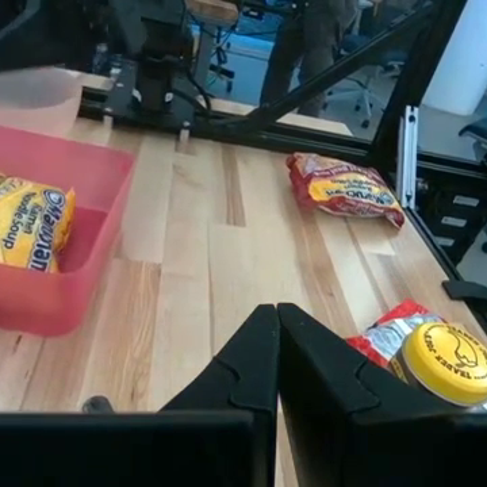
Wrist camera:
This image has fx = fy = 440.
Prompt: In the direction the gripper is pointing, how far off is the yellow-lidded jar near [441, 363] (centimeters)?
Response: 9.6 centimeters

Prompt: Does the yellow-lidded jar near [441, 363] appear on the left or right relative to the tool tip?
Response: right

